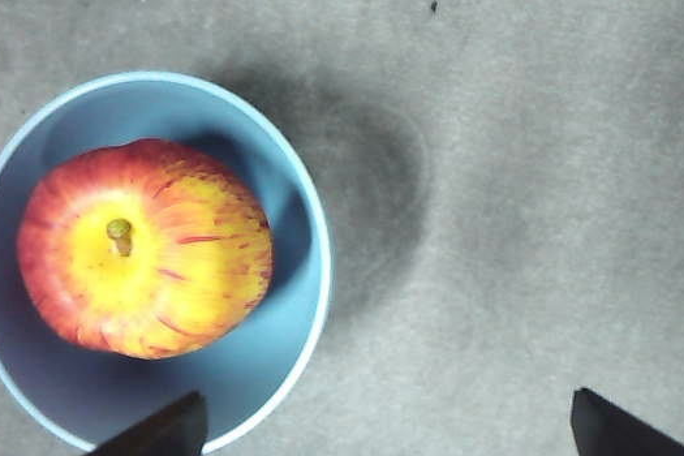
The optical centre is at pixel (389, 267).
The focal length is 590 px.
Operator: Determine where the apple lies with respect to the gripper's fingertips, reporting x, y, z in inches with camera axes x right, y up, z backward.
Robot: [-2.9, 1.4, -2.1]
